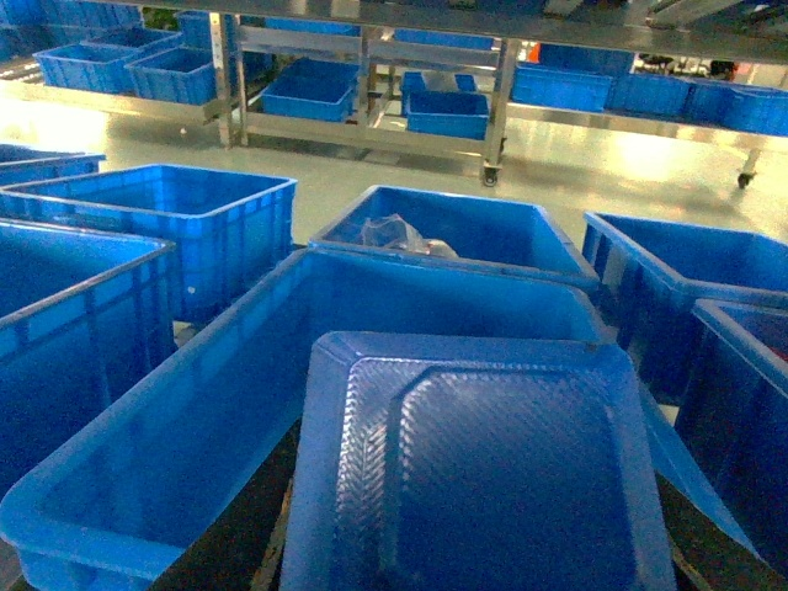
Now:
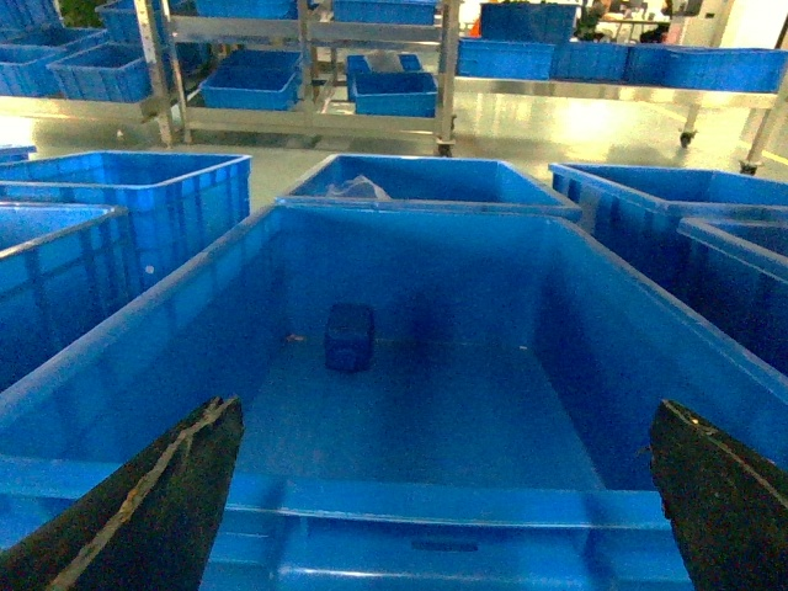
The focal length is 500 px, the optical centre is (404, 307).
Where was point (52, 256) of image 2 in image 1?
[106, 292]
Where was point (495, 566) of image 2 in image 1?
out of view
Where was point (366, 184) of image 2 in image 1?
[399, 222]
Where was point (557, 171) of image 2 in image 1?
[590, 222]
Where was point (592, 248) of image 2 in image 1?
[596, 331]
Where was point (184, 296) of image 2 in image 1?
[211, 353]
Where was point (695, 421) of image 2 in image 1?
on the gripper
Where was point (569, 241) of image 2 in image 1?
[578, 317]
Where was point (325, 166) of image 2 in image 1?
[364, 200]
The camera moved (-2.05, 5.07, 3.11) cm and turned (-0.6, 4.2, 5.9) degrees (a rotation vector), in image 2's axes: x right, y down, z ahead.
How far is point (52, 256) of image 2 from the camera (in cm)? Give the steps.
Same point in image 1: (106, 292)
Lens distortion: small
Without the rotation = (106, 292) rotated by (0.6, -4.2, -5.9) degrees = (54, 320)
Disparity in y = 320 - 256 = 64 px
Pixels from centre = 320 - 307 = 13 px
Depth = (focal length * move down - pixels from centre * move ahead) / disparity = (500 * 5.07 - 13 * 3.11) / 64 = (2535 - 40.43) / 64 = 2494.57 / 64 = 39.0 cm
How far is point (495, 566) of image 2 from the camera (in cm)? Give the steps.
Same point in image 1: out of view, so can't triangulate
Estimated depth ~ 15.7 cm
